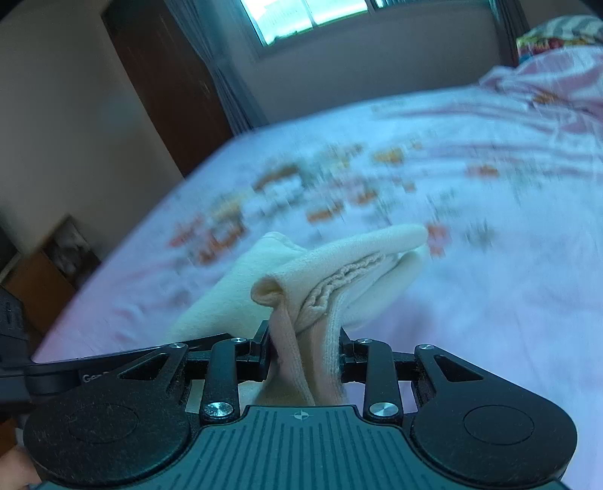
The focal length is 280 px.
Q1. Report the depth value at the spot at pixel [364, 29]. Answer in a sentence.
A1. That's 1199 millimetres.

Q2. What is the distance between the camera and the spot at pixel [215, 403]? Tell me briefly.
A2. 60 millimetres, roughly.

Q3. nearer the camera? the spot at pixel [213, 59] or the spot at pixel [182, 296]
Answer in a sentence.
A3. The nearer one is the spot at pixel [182, 296].

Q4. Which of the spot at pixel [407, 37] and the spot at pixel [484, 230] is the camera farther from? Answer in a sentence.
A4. The farther one is the spot at pixel [407, 37].

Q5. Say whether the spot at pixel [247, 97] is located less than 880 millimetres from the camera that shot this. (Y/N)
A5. N

